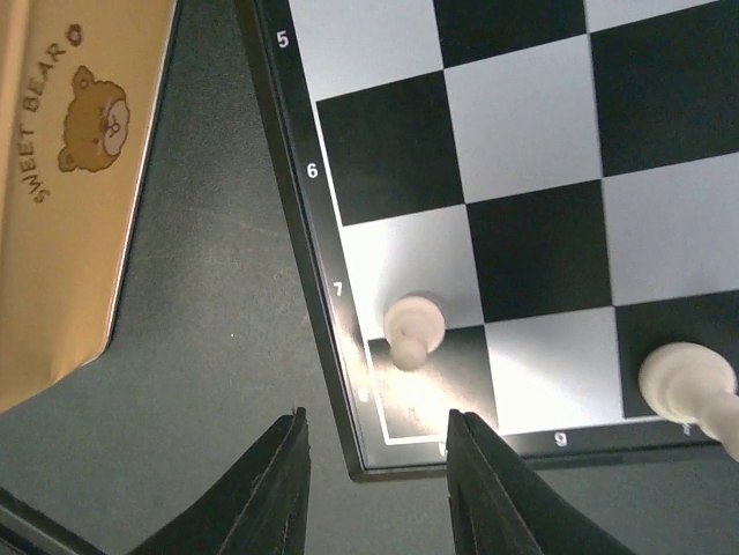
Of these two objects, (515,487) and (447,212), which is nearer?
(515,487)

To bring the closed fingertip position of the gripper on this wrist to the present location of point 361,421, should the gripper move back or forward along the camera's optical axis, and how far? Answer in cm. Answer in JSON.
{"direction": "forward", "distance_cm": 3.6}

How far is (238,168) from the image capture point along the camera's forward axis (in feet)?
0.439

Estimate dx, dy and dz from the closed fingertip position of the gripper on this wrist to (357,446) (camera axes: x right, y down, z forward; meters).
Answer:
(-0.005, 0.016, 0.038)

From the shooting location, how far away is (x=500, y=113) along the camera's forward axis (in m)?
0.104

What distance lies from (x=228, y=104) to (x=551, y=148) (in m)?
0.089

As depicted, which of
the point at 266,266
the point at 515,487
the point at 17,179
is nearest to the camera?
the point at 515,487

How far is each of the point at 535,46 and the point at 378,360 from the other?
8.6 centimetres

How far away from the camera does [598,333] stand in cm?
11.3

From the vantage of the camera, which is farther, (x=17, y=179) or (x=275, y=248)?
(x=275, y=248)

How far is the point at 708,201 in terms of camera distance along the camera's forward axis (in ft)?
0.334

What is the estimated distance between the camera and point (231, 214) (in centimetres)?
13.8

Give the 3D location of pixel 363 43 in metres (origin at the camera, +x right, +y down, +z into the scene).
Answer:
(0.000, -0.055, 0.106)

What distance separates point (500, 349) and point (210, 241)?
9.2 cm

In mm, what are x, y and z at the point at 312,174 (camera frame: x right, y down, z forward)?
(-13, -27, 116)

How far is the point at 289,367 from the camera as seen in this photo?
148 millimetres

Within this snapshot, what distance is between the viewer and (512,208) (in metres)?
0.109

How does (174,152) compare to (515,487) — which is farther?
(174,152)

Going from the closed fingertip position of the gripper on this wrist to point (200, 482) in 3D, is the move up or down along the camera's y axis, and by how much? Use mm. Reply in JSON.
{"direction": "down", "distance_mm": 42}

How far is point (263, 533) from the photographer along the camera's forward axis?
0.061m

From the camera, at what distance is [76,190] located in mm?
117

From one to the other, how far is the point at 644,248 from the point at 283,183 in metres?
0.090

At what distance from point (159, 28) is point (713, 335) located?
0.537 feet

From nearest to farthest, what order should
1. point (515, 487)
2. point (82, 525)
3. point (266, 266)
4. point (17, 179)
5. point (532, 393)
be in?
point (515, 487)
point (17, 179)
point (532, 393)
point (266, 266)
point (82, 525)

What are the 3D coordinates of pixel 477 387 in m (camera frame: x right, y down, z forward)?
(0.031, 0.030, 0.122)

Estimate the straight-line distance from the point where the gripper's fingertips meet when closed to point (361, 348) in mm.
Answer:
33

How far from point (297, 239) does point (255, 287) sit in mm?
30
